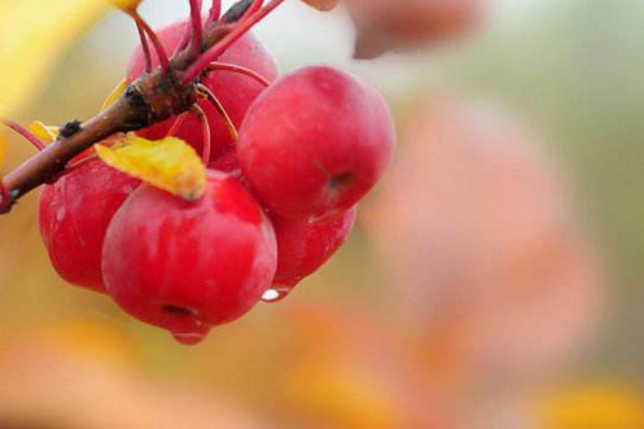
Distance of the thin red stalk @ 237,33 relative to the surface at 533,169?
Answer: Around 0.114 meters
Need depth of the thin red stalk @ 237,33 from the camera.
Answer: Around 0.243 meters
What's the camera's distance to the cluster of red berries?
Answer: Around 0.252 meters
how much farther is the surface at 533,169 compared to the surface at 171,88
Answer: Around 0.087 meters
Need the closer of the red crabapple fruit @ 189,257 and the surface at 60,26 to the camera.
Answer: The surface at 60,26
Give me the depth of the surface at 547,231.
Answer: Around 0.344 meters
